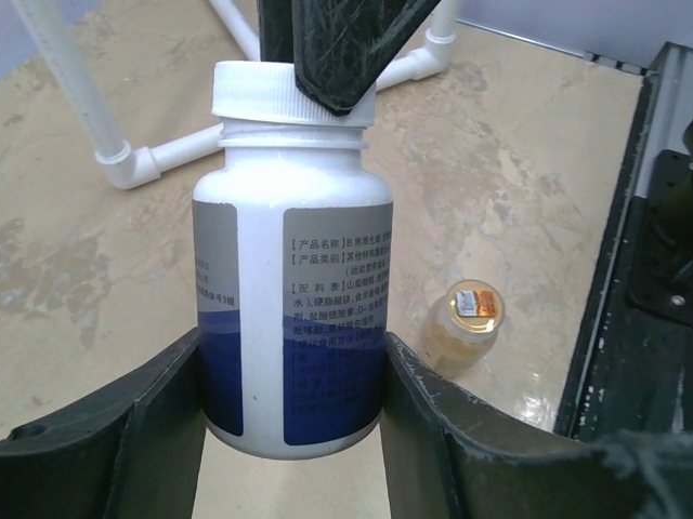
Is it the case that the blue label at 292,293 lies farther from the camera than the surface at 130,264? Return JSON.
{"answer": false}

